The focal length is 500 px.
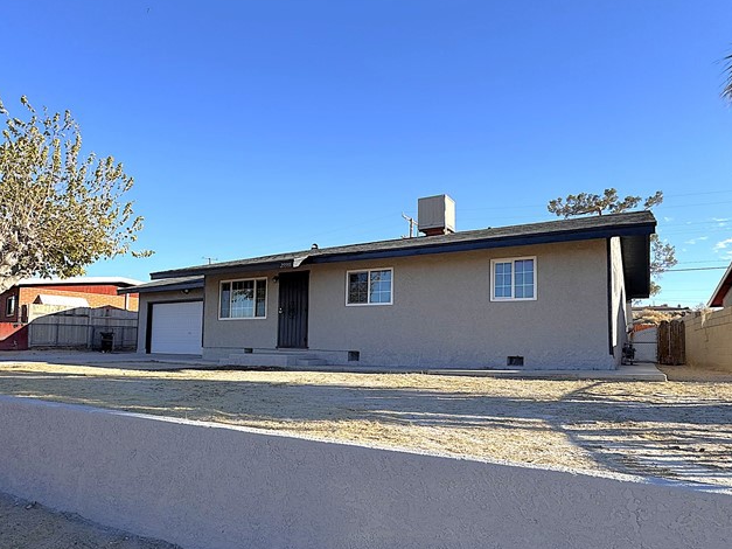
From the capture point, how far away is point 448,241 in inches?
427

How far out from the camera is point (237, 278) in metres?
14.3

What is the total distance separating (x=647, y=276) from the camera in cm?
1599

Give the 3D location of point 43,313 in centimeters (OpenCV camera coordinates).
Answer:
(-1480, 189, 2244)

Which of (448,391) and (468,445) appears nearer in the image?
(468,445)

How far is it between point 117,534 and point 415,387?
4.62 m

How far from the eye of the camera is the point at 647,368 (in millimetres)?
10371

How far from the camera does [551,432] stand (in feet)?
12.5

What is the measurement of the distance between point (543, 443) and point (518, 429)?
1.88 feet

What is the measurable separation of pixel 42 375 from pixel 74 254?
15.4ft

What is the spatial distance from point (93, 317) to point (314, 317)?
1627cm

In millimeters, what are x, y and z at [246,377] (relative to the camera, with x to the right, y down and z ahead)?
(-2126, 1881, 8759)

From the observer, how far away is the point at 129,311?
25.4 m

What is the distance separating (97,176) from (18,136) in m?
1.82

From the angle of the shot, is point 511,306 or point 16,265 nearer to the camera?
point 511,306

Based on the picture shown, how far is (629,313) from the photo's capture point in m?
21.3

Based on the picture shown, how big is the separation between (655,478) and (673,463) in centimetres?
86

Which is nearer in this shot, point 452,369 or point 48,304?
point 452,369

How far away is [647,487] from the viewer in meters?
1.94

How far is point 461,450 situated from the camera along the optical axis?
2982 mm

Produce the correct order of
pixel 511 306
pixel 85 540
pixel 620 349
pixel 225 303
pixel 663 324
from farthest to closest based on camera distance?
1. pixel 663 324
2. pixel 225 303
3. pixel 620 349
4. pixel 511 306
5. pixel 85 540

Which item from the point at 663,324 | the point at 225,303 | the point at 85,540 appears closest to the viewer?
the point at 85,540

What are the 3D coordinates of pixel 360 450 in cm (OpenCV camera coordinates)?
(-3, 92, 254)
